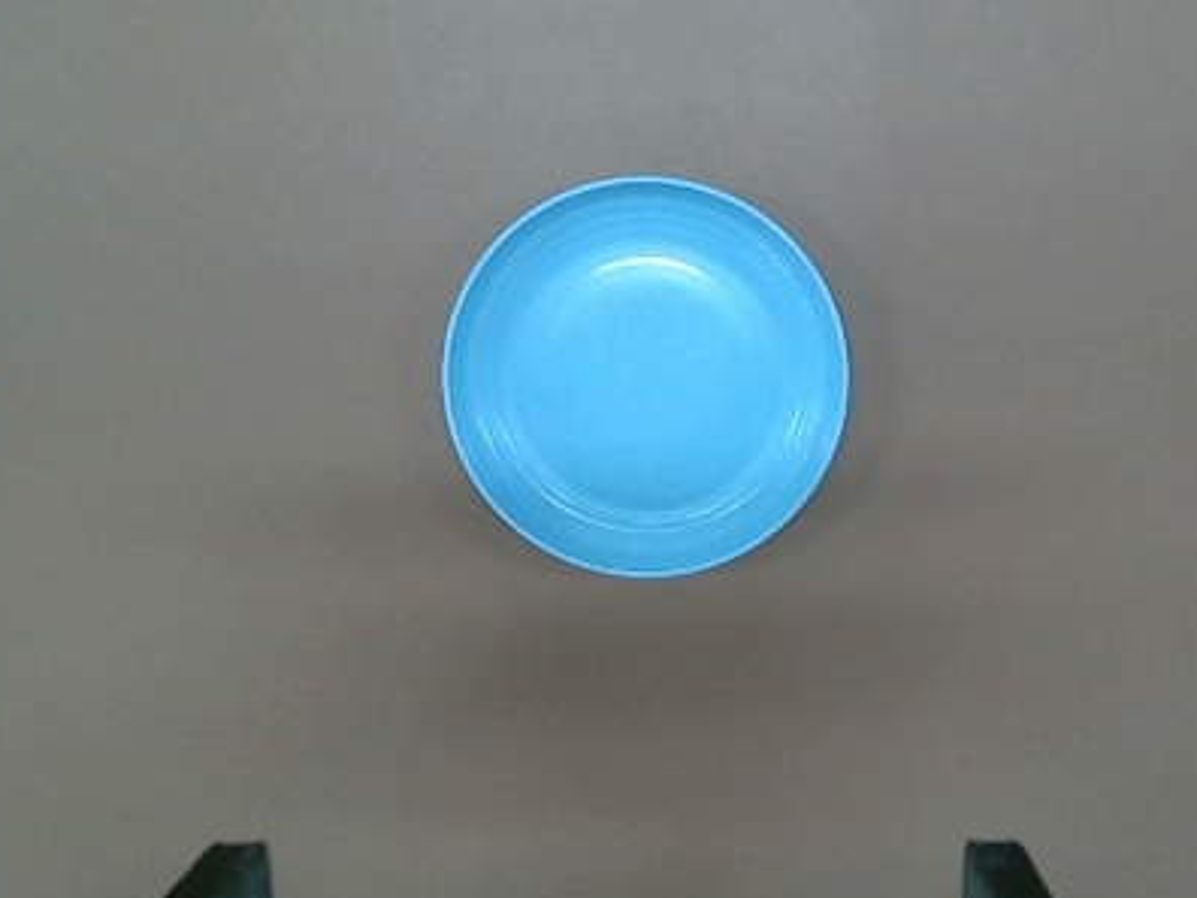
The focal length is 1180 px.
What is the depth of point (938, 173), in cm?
58.1
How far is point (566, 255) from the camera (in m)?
0.57
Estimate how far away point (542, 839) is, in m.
0.64
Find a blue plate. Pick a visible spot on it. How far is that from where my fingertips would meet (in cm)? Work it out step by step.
Where the fingertips would meet: pixel (622, 867), depth ≈ 16.4 cm
Blue plate: pixel (642, 343), depth ≈ 58.7 cm
Ahead = object depth - fingertip depth = 58.7 - 16.4 = 42.3 cm
Right of the fingertips ≈ -1.6 cm
Down from the fingertips ≈ -10.3 cm
Total distance = √(ahead² + right² + down²) = √(42.3² + (-1.6)² + (-10.3)²) = 43.6 cm
